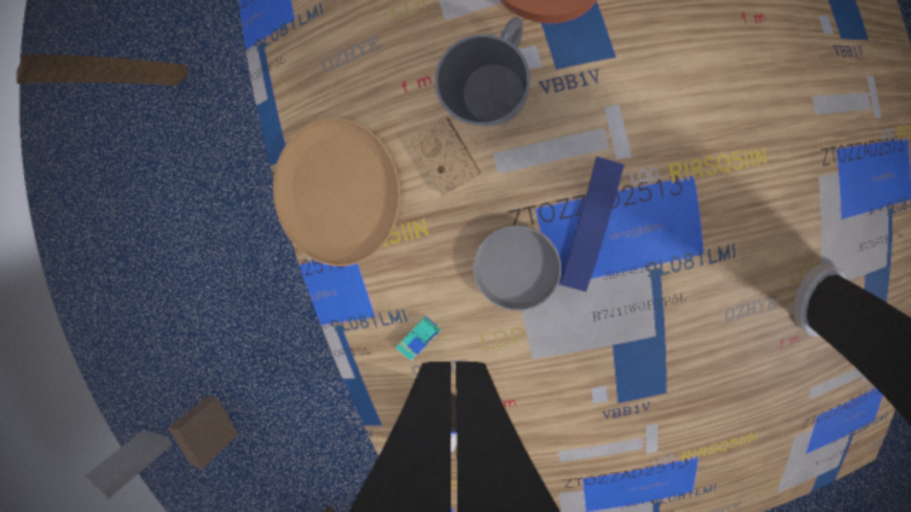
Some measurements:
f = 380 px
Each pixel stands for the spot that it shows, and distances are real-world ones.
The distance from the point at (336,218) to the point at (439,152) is 6 inches.
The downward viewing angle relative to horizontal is 70°.
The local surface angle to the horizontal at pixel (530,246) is 0°.
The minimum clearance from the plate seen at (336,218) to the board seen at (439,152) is 1 inch.
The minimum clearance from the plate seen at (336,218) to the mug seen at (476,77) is 3 inches.
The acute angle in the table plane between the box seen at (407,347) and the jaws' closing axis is 50°.
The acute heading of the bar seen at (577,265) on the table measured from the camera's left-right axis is 78°.
